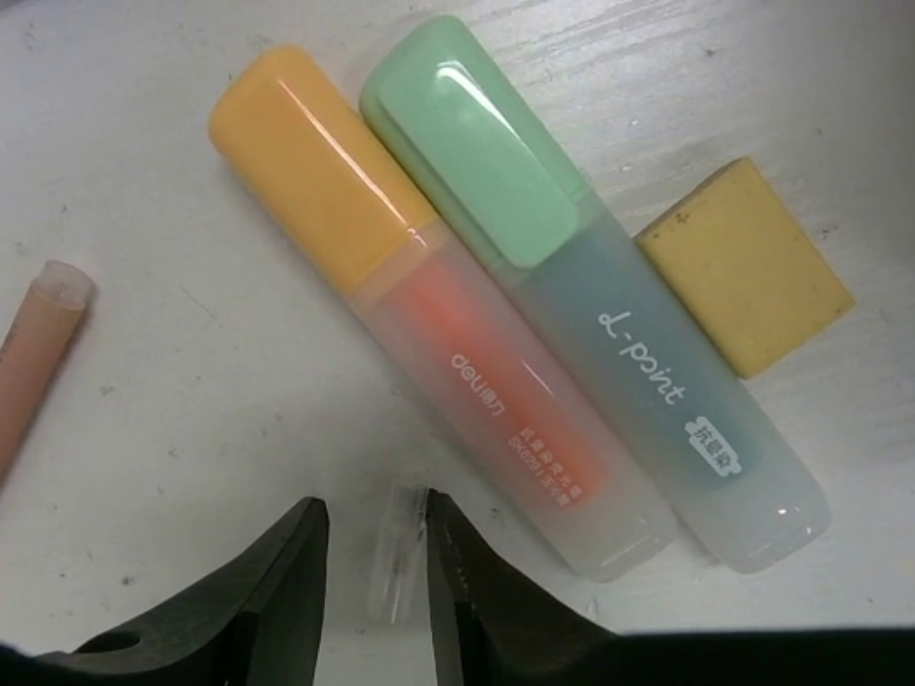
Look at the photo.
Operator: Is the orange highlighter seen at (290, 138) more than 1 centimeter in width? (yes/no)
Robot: yes
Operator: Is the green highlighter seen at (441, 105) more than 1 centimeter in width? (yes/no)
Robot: yes
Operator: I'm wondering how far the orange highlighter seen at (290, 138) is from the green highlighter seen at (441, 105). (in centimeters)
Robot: 2.6 centimeters
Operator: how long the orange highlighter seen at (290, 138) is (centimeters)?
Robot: 11.9 centimeters
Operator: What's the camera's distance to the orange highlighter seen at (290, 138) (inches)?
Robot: 4.6 inches
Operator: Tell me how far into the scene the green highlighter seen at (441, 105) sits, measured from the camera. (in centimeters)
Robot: 11.3 centimeters
